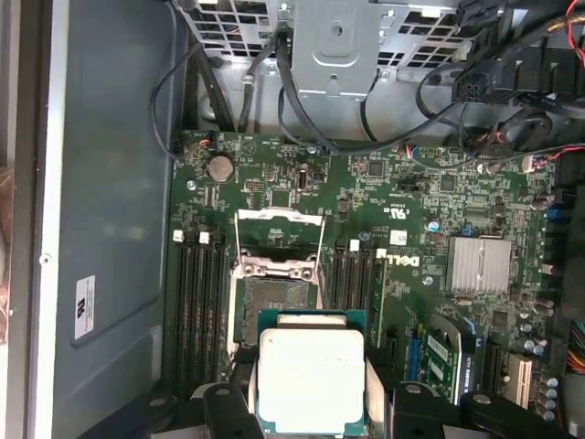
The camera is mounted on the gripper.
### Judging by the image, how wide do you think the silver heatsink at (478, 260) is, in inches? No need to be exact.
2in

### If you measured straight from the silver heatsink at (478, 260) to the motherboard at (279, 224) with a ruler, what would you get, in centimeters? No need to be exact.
16cm

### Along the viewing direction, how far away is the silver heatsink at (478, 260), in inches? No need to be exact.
11in

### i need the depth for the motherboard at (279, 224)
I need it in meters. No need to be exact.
0.29m

